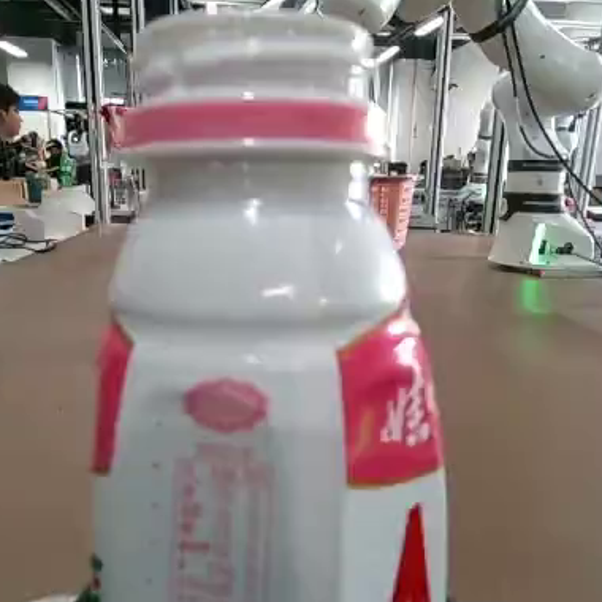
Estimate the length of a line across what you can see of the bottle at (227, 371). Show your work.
Real size ≈ 4.9 cm
Endpoints: (100, 371), (428, 371)
Size in the image = 428 - 100 = 328 px
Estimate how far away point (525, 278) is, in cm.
113.0
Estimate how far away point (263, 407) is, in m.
0.082
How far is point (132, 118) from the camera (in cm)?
9.1
